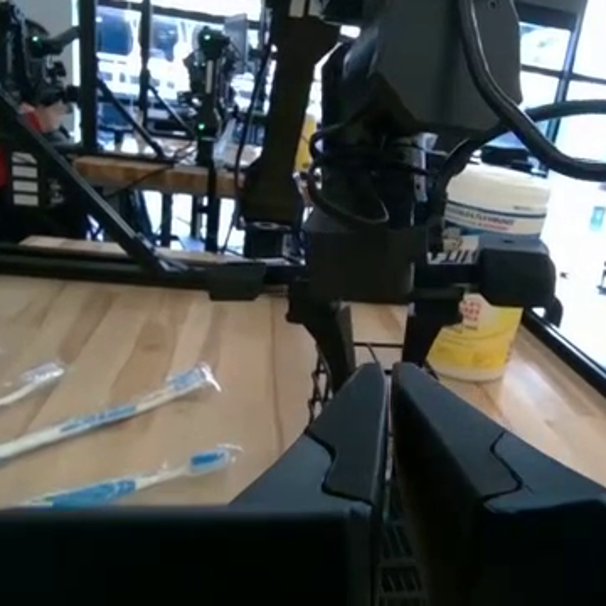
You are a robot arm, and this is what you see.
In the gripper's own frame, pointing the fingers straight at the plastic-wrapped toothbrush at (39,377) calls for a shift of 0.270 metres to the left and 0.170 metres down.
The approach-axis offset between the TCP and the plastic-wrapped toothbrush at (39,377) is 0.310 metres.
